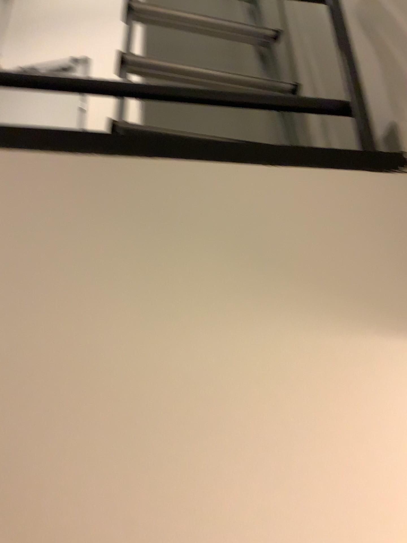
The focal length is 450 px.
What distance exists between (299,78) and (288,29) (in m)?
0.21

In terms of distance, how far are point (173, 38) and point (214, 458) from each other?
5.08 ft

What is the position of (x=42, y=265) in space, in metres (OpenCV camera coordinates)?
(-0.24, 0.00, 0.67)

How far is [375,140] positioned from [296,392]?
0.58 metres

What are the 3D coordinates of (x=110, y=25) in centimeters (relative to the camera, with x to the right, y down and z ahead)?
(-73, -189, 356)

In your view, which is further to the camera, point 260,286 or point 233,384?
point 260,286

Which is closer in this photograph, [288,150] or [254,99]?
[288,150]

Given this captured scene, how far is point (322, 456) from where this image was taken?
620mm

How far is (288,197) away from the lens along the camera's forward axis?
802mm

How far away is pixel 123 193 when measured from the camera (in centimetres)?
75

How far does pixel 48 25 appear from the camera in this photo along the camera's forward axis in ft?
12.2

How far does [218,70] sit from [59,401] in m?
1.26

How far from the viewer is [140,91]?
896 millimetres

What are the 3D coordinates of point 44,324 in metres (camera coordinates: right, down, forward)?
(-0.22, 0.08, 0.63)

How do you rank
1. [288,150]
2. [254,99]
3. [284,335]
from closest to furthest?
[284,335], [288,150], [254,99]

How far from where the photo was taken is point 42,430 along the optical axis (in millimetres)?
578

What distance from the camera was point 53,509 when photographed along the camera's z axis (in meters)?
0.54

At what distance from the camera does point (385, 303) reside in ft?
2.41

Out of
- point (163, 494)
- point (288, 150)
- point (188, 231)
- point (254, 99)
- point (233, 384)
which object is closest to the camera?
point (163, 494)

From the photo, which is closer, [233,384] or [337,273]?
[233,384]

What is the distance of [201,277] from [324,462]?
312 millimetres

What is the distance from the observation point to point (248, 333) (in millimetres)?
680

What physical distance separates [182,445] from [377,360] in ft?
1.05
